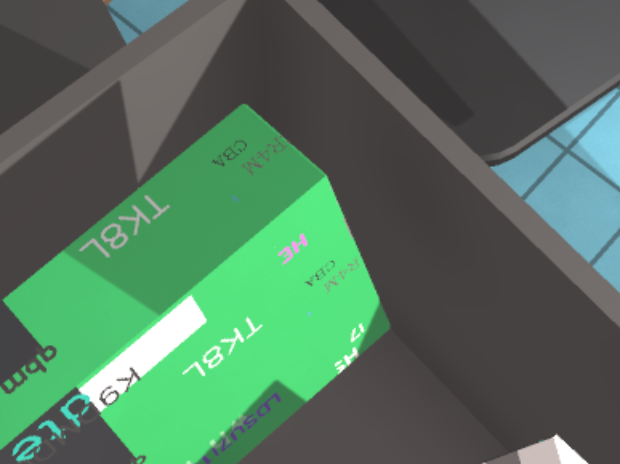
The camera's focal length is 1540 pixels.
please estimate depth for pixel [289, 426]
597 millimetres.

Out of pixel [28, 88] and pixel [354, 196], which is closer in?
Pixel [354, 196].

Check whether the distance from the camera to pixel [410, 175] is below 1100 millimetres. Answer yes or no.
Yes.

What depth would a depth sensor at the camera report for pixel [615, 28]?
664 millimetres.

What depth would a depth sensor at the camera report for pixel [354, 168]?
528 millimetres.

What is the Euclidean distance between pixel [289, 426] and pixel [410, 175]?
148 millimetres.

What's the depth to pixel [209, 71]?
508 millimetres.

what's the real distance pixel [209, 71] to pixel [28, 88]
154 millimetres.

